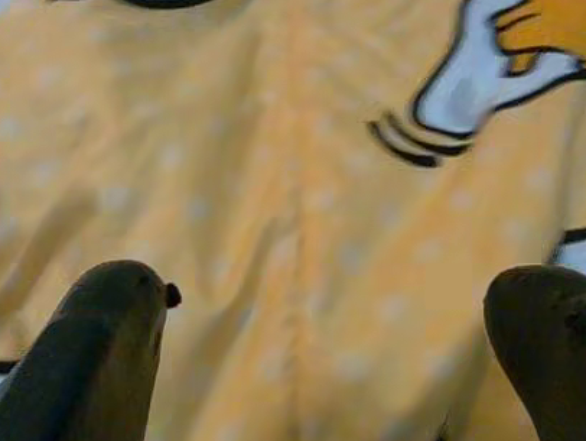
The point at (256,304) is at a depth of 20.9 cm.
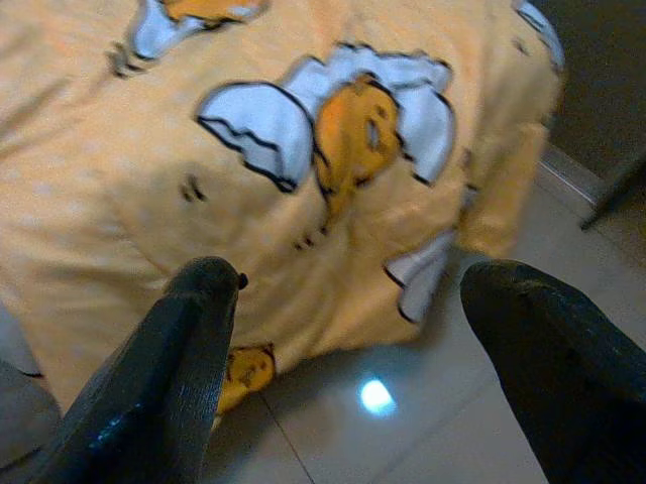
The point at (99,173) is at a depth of 29.8 cm.
